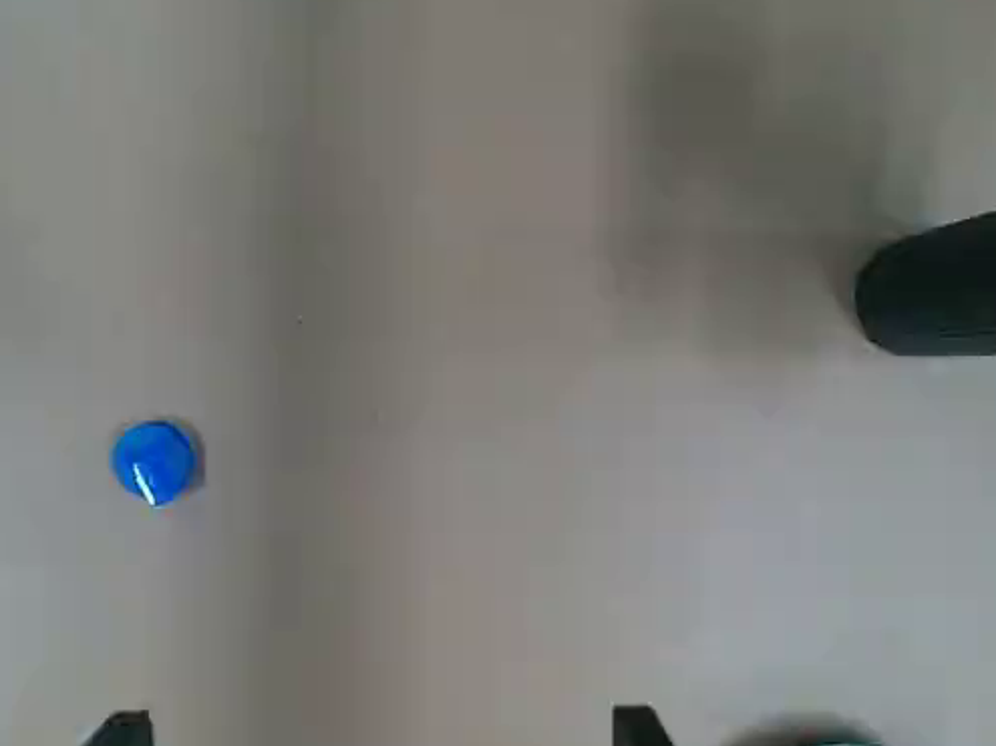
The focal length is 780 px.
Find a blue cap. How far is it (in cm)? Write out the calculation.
Location: (155, 457)
Endpoints: (125, 431), (184, 489)
Apparent size = sqrt((184 - 125)^2 + (489 - 431)^2) = 83 px
Real size: about 6.5 cm
Depth = focal length * real size / apparent size = 780 * 6.5 / 83 = 61.1 cm
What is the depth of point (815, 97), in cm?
60.8
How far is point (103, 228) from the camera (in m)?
0.62
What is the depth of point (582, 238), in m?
0.62
